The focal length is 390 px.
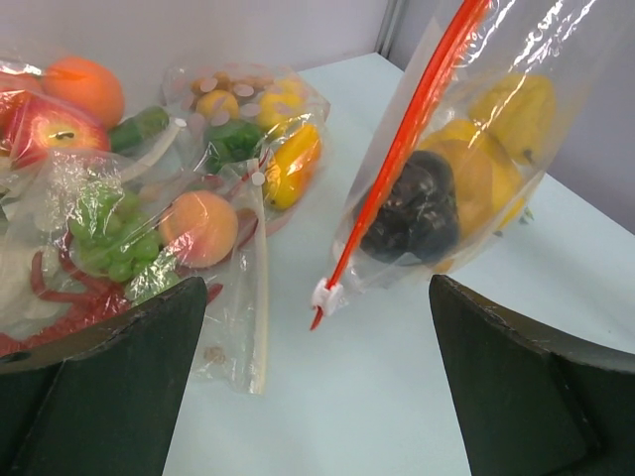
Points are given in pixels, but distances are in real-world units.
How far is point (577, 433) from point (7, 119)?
16.15 inches

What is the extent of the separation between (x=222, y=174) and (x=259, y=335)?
19.5cm

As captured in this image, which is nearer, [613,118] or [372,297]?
[372,297]

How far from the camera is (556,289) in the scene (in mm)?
518

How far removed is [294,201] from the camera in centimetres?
49.4

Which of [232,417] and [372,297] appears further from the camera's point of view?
[372,297]

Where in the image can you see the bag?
[466,149]

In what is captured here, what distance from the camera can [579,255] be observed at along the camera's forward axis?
567 mm

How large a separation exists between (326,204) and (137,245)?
0.26 metres

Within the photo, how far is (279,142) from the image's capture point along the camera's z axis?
49.5 centimetres

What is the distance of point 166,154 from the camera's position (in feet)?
1.44

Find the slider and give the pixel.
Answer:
[328, 296]

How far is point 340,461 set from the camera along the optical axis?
0.34 metres

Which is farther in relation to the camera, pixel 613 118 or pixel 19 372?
pixel 613 118

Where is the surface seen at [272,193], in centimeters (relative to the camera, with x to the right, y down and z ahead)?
(-5.9, -5.8, 47.5)

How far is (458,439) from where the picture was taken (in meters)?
0.37

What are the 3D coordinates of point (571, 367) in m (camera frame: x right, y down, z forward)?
(0.044, 0.022, 0.067)

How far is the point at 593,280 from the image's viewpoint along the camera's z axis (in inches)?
21.29

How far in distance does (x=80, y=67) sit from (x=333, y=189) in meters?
0.32
